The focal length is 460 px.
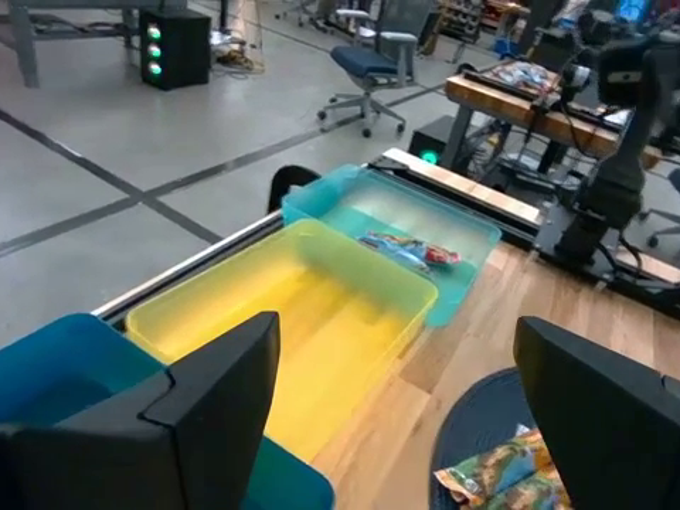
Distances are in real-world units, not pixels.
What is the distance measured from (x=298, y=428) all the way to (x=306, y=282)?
0.666 feet

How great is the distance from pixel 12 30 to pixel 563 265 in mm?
3565

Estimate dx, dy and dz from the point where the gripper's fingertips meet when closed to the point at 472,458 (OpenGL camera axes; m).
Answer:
(0.097, -0.154, -0.276)

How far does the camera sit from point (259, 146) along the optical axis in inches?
115.84

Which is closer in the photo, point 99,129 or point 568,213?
point 568,213

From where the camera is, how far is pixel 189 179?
2428 millimetres

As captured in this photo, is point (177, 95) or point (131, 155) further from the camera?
point (177, 95)

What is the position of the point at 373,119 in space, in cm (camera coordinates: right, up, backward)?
(27.5, 109.9, -372.9)

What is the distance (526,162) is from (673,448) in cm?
310.9

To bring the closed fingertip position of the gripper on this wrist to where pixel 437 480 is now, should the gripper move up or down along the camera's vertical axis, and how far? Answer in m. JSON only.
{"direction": "down", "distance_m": 0.167}

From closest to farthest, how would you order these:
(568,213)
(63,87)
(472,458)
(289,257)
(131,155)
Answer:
(472,458), (289,257), (568,213), (131,155), (63,87)

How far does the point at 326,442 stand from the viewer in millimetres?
388

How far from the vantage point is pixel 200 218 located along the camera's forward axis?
2.150 metres

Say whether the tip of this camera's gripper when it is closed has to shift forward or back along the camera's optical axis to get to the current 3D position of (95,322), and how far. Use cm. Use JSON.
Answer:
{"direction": "forward", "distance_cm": 25.5}

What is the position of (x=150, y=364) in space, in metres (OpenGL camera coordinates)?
(-0.141, -0.082, -0.349)

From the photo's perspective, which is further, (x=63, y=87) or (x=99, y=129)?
(x=63, y=87)

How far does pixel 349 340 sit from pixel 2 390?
295mm

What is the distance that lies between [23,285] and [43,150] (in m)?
1.069

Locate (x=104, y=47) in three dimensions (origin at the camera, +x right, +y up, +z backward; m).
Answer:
(-1.945, 1.716, -3.889)

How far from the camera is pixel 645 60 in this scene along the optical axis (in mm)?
408

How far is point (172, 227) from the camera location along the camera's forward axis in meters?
2.052

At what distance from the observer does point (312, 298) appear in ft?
1.768

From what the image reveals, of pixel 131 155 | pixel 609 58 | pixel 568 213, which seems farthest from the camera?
pixel 131 155

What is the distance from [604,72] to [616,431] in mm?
475

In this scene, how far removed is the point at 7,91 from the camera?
9.314ft

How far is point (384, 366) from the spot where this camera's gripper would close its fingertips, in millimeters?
349

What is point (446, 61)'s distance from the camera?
5.258 m
